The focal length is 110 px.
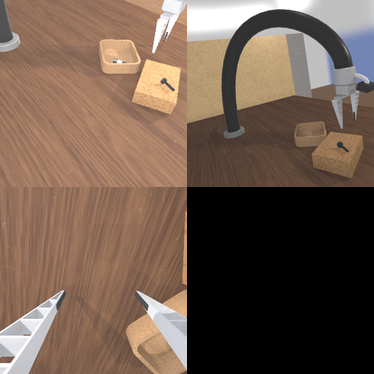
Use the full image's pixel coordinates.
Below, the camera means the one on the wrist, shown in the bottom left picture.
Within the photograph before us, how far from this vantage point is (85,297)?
0.512 ft

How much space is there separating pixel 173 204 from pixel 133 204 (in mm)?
45

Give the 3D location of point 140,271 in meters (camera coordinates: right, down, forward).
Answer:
(0.062, -0.012, 0.145)

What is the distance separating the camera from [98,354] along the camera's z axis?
197mm

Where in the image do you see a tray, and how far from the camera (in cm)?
[157,344], 18.7 cm

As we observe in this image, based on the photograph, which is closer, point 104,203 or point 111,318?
point 104,203

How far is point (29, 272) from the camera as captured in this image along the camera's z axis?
0.465ft

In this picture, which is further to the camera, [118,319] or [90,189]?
[118,319]

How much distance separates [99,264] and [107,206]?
0.065 m

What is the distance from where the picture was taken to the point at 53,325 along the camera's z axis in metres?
0.172

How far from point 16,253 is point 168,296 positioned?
21.2 centimetres

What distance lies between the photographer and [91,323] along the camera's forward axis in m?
0.172

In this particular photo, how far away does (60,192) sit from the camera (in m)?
0.113

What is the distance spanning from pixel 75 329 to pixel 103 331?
45 millimetres

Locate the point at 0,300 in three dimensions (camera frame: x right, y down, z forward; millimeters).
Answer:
(-131, 28, 155)

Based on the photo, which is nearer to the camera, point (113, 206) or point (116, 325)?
point (113, 206)

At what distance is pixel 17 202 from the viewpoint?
0.115m

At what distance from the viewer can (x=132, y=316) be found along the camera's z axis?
169mm
